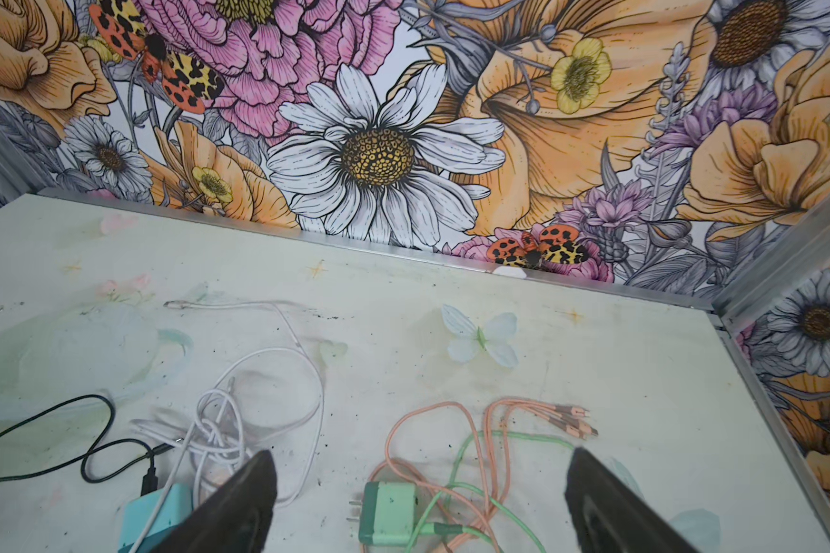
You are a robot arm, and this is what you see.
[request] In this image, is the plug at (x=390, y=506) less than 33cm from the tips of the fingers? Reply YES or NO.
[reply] YES
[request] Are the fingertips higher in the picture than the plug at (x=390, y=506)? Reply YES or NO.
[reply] YES
